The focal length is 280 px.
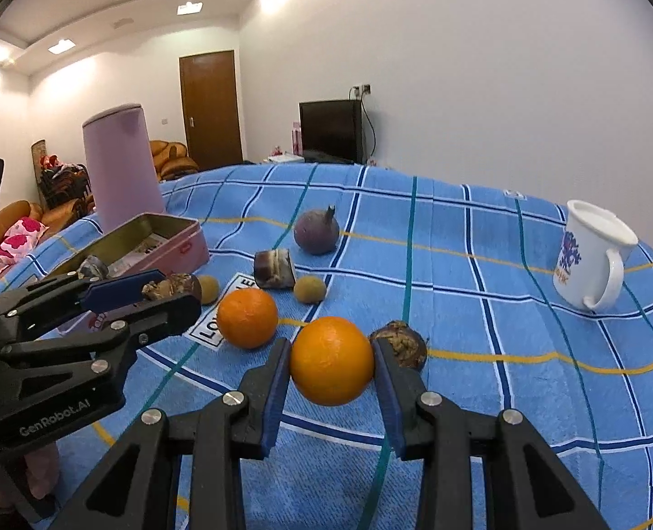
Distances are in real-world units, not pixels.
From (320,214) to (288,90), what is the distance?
2776mm

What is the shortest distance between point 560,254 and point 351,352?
11.26 inches

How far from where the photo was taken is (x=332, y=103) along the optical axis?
172.9 cm

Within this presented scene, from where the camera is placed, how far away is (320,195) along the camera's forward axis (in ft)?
1.270

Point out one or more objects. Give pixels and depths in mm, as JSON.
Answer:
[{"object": "orange", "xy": [332, 360], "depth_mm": 102}]

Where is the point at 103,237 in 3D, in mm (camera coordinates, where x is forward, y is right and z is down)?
(289, -302, -40)

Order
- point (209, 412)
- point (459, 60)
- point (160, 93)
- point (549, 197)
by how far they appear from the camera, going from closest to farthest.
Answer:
1. point (209, 412)
2. point (549, 197)
3. point (459, 60)
4. point (160, 93)

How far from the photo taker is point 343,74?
5.650ft

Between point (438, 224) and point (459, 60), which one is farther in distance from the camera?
point (459, 60)

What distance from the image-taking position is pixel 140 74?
106.06 inches

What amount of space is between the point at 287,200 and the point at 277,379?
1.086 ft

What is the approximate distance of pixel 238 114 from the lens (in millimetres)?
3853

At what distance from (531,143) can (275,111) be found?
272.0cm

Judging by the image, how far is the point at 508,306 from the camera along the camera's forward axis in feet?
0.711

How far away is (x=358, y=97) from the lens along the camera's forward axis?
164.6 cm

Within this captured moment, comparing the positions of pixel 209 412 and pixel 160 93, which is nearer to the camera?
pixel 209 412

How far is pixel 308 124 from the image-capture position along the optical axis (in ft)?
6.802

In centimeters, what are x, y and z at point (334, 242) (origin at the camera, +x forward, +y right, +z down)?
(30.8, 0.9, -2.5)
